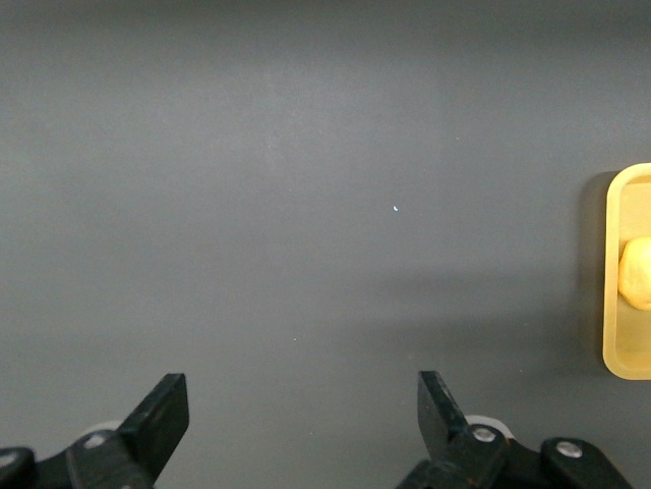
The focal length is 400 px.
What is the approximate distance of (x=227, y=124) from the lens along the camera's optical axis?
1.682ft

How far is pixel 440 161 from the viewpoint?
0.493m

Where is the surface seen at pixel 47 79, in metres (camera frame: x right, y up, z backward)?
(-0.380, 0.228, -0.528)

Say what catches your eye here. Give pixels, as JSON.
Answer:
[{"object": "potato", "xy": [637, 274]}]

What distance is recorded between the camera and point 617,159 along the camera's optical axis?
47.2 cm

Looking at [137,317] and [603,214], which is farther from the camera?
[137,317]

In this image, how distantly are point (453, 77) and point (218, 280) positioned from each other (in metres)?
0.401

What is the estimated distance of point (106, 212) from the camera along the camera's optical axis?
54.8 cm

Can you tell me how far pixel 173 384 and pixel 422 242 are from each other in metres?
0.416

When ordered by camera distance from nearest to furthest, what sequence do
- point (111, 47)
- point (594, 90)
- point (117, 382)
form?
point (594, 90) → point (111, 47) → point (117, 382)

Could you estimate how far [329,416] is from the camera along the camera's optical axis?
56.0 cm

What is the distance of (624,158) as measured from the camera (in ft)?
1.546

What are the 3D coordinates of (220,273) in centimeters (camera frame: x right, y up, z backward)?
(-15.0, -3.4, -54.4)

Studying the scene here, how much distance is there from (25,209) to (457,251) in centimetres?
60.4

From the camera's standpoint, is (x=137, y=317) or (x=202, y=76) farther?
(x=137, y=317)

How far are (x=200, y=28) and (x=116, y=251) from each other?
32.1cm

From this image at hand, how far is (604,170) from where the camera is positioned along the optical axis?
0.476m

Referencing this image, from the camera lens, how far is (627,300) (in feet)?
1.560
